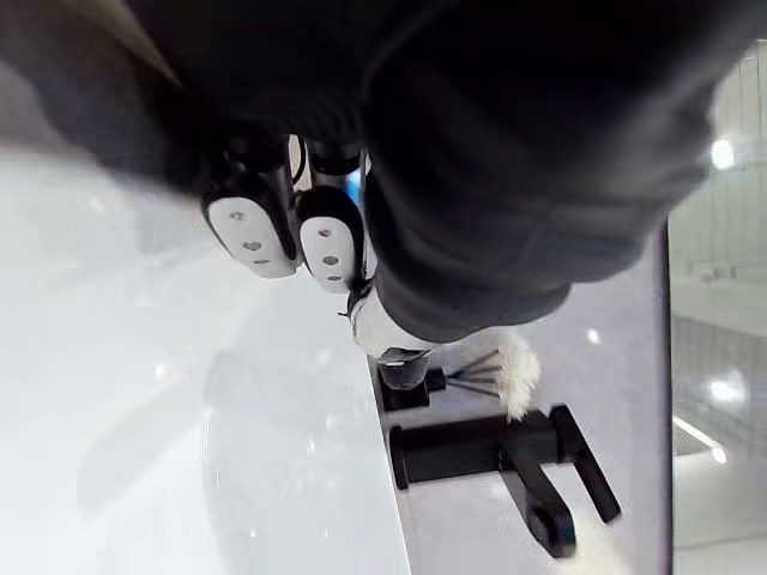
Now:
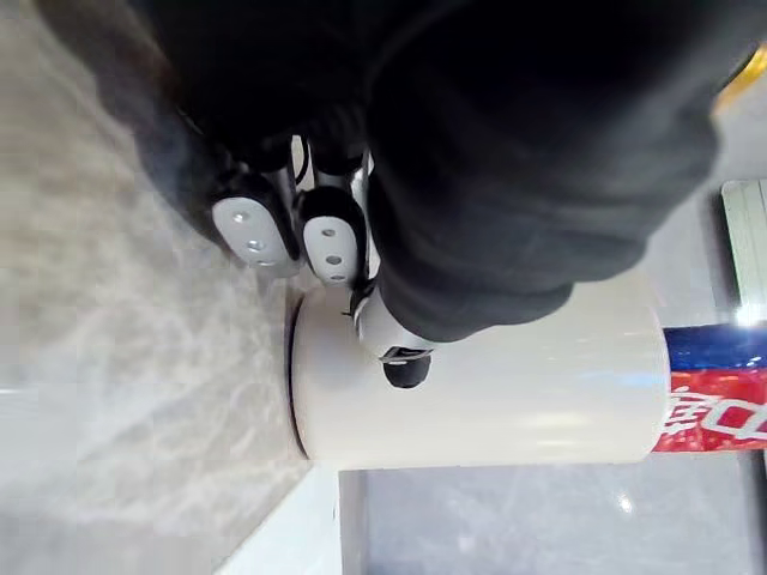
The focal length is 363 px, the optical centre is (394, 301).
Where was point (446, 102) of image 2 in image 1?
on the gripper
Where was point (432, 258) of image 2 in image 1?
on the gripper
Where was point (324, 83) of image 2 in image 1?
on the gripper
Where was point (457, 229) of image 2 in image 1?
on the gripper
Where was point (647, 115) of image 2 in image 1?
on the gripper
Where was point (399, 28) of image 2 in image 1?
on the gripper
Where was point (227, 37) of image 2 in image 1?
on the gripper
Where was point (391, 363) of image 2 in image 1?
on the gripper
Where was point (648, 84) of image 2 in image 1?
on the gripper
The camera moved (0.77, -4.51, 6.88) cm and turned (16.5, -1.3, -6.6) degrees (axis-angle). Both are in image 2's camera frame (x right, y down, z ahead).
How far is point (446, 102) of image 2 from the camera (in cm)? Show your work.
In image 1: it moves with the camera, so can't triangulate
Estimated depth ≈ 5.3 cm
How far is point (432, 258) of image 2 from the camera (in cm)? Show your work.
In image 1: it moves with the camera, so can't triangulate
Estimated depth ≈ 6.8 cm
